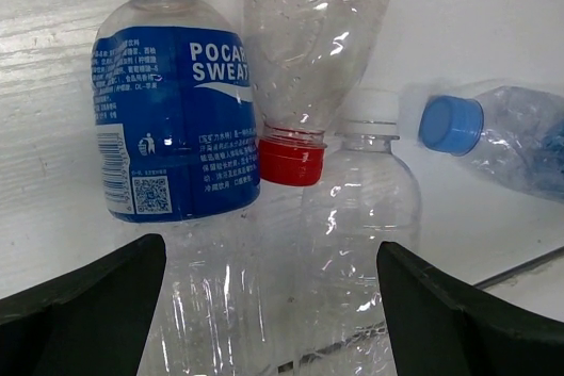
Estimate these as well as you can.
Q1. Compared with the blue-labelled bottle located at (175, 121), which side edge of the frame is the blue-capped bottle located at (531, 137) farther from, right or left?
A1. left

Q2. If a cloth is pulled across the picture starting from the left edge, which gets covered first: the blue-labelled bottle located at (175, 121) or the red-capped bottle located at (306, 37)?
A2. the blue-labelled bottle

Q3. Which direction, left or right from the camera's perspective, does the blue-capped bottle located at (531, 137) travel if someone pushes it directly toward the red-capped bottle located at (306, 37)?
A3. left

